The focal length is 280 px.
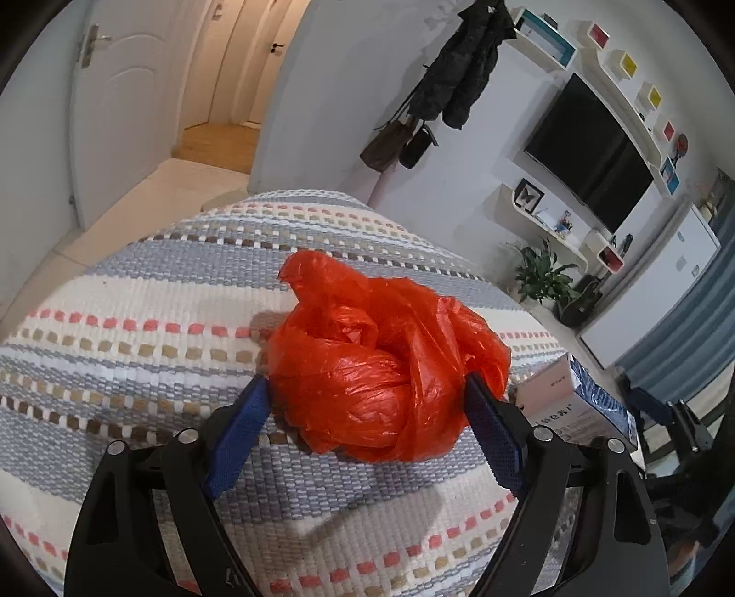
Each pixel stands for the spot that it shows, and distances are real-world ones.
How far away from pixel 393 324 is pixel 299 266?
46mm

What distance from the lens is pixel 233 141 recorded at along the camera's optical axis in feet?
6.167

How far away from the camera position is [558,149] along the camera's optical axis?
3.661 feet

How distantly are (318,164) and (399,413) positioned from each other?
1508 millimetres

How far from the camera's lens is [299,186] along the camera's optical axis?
57.13 inches

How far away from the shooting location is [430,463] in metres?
0.130

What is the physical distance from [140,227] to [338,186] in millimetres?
1075

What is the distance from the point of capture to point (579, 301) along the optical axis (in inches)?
72.87

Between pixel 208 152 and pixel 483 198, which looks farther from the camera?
pixel 208 152

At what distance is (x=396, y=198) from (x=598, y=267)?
1738mm

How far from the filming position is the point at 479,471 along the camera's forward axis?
0.444ft

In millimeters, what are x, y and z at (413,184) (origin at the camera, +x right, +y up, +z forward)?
(255, 647, 1430)

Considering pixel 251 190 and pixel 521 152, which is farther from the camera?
pixel 251 190

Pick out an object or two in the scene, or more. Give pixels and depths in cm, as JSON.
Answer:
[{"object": "woven blanket", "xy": [152, 349], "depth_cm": 10.6}, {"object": "bright orange-red plastic bag", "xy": [386, 372], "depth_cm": 9.8}, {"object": "woven cover", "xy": [138, 331], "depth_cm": 10.7}]

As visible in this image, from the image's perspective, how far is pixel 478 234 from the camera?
1.626m

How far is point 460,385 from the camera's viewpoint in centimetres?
10.3

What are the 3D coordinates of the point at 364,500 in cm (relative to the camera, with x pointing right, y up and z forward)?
(-0.1, -8.9, 10.6)

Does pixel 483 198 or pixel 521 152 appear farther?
pixel 483 198
